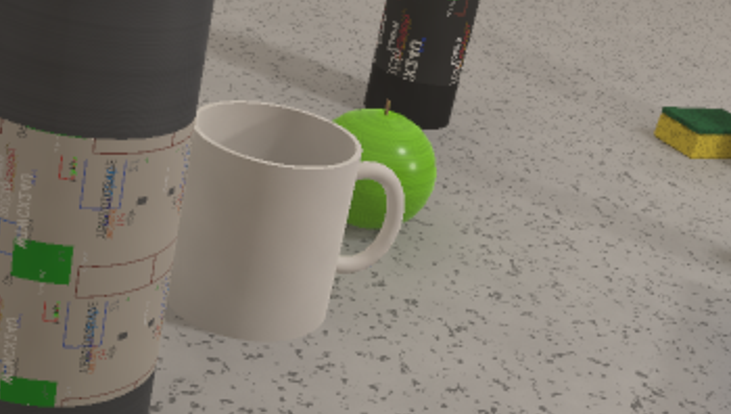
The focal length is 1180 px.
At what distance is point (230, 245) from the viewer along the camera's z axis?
60.9 centimetres

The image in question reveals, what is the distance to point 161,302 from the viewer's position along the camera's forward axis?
49.6cm

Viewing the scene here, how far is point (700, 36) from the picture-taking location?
1612 millimetres

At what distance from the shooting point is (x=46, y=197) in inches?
17.32

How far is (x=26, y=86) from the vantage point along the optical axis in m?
0.42

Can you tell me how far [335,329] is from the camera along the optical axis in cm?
65.9
